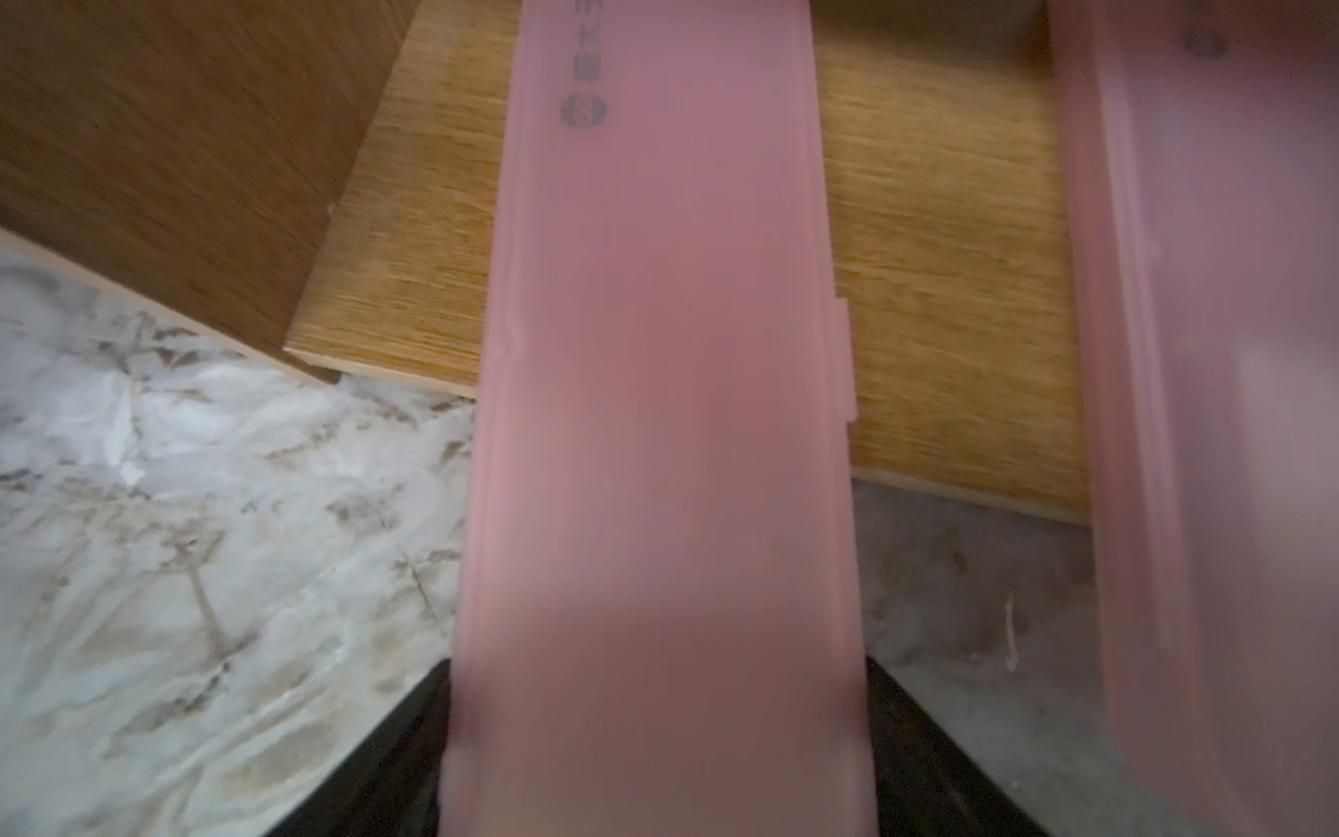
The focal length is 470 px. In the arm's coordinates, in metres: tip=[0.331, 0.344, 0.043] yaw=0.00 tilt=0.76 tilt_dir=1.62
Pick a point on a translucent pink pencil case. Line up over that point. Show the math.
Translucent pink pencil case: at (1197, 85)
Where the gripper would land: (667, 661)
Offset right in the image ≈ 0.124 m
Offset up in the image ≈ 0.121 m
Image right, in the arm's axes = (cos(yaw), sin(yaw)) = (cos(0.00), sin(0.00)) = (1.000, 0.000)
Image up, in the arm's axes = (-sin(yaw), cos(yaw)) = (0.000, 1.000)
Move = offset right × image right + offset up × image up = 0.124 × (1.000, 0.000) + 0.121 × (0.000, 1.000) = (0.124, 0.121) m
New position = tip + move = (0.331, 0.344) + (0.124, 0.121) = (0.455, 0.465) m
Length of the move = √(0.124² + 0.121²) = 0.173 m
Already lined up (within 0.02 m)? 0.173 ≥ 0.02, so no
